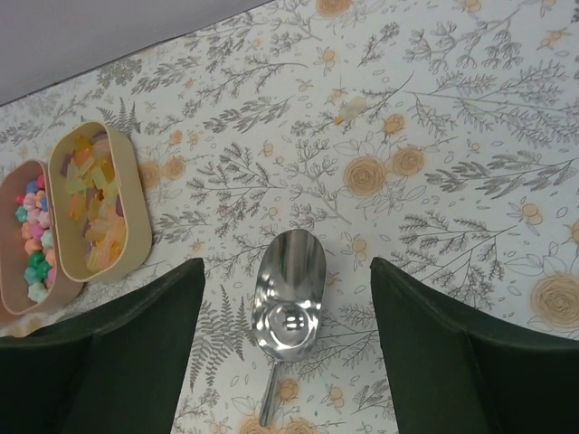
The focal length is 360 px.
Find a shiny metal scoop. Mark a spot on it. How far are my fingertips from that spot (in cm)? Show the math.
Where the fingertips would meet: pixel (286, 266), depth ≈ 14.9 cm
Shiny metal scoop: pixel (286, 316), depth ≈ 30.3 cm
Ahead = object depth − fingertip depth = 30.3 − 14.9 = 15.4 cm
Right of the fingertips ≈ -0.2 cm
Down from the fingertips ≈ 6.2 cm
Distance = √(ahead² + right² + down²) = √(15.4² + (-0.2)² + 6.2²) = 16.6 cm
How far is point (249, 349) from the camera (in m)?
0.34
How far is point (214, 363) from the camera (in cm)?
35.4
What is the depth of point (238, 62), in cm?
41.3
